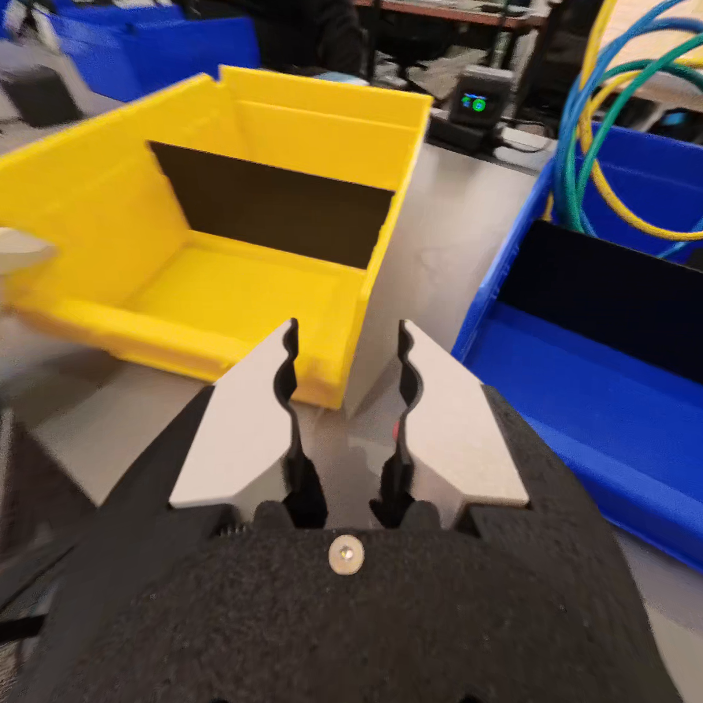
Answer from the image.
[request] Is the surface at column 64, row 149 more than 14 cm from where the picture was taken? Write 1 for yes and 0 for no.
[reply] 1
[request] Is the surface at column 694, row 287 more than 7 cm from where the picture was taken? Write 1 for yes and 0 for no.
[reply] 1
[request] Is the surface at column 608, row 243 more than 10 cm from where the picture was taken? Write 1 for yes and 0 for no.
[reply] 1
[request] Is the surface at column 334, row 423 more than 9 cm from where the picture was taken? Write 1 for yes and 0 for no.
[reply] 1
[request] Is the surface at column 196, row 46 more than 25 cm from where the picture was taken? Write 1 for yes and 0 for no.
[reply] 1
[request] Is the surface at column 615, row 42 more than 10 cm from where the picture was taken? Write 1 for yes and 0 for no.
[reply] 1
